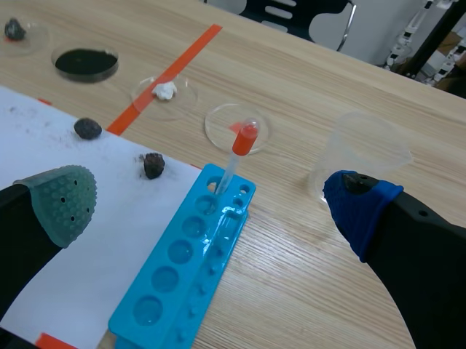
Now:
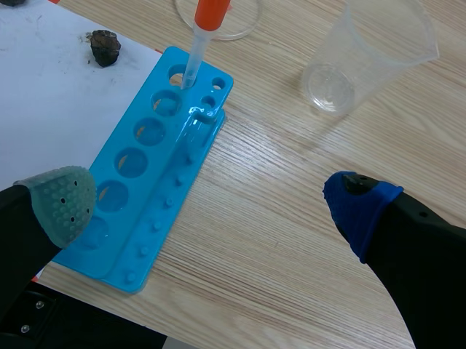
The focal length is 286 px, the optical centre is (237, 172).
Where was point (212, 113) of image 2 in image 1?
[241, 211]
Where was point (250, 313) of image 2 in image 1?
out of view
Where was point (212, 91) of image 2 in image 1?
[240, 194]
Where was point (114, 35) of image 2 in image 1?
[161, 155]
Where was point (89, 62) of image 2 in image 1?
[141, 176]
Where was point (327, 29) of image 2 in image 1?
[325, 142]
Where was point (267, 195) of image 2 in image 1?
[289, 282]
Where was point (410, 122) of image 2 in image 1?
hidden
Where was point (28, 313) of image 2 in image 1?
out of view
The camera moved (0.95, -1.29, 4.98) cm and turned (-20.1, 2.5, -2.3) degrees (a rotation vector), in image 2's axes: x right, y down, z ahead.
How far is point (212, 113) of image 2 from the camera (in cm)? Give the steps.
Match in image 1: (241, 211)
Lens distortion: small
With the camera's turn undone = (241, 211) rotated by (20.1, -2.5, 2.3) degrees = (229, 109)
Shift in x = 229 − 212 = 17 px
Pixels from centre = 229 − 237 = -8 px
Depth = (focal length × move right − pixels from centre × move ahead) ÷ shift = (286 × 0.95 − (-8) × 4.98) ÷ 17 = (271.7 − (-39.84)) ÷ 17 = 311.54 ÷ 17 = 18.3 cm
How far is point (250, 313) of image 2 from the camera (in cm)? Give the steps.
Match in image 1: out of view, so can't triangulate
Depth by eye ≈ 23.0 cm
